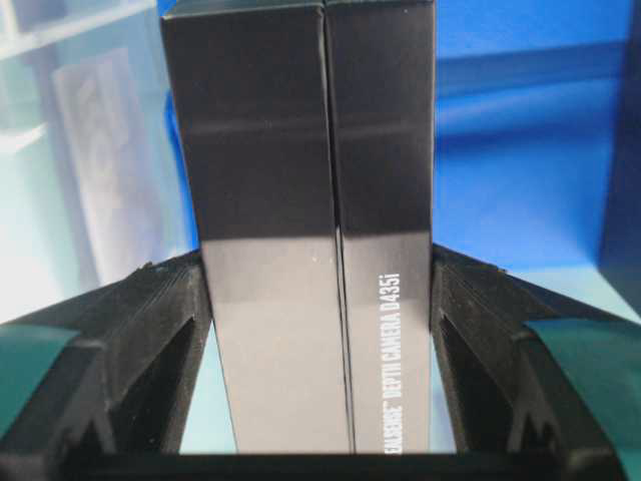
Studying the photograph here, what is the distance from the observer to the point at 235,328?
5.99 inches

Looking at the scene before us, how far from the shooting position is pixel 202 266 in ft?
0.493

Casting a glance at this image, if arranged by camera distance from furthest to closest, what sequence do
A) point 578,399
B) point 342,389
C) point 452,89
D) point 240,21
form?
point 452,89 → point 342,389 → point 240,21 → point 578,399

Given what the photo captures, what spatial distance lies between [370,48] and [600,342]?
0.068 m

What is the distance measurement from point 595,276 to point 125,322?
24.8 cm

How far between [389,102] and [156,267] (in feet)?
0.203

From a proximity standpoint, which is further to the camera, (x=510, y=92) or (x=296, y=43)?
(x=510, y=92)

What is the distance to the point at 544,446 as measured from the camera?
0.298 ft

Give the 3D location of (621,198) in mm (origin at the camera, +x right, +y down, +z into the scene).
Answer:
(135, -16, 276)

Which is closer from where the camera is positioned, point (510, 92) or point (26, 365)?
point (26, 365)

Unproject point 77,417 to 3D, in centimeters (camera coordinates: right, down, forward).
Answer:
(-3.3, 2.6, 9.0)

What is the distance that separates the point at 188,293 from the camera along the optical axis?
142mm

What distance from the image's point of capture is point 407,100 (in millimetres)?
129

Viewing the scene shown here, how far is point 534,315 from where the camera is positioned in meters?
0.108

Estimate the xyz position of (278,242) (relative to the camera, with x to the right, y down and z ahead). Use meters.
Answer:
(-0.007, 0.001, 0.142)

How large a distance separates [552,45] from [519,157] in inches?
2.00

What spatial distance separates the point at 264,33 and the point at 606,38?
0.201 metres

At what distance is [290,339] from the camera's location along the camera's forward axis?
15.3 cm

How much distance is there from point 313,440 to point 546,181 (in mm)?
187

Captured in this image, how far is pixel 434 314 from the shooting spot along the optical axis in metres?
0.148

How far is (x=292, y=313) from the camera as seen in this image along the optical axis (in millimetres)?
150

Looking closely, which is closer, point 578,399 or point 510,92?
point 578,399

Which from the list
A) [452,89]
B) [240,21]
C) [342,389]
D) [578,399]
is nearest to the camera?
[578,399]
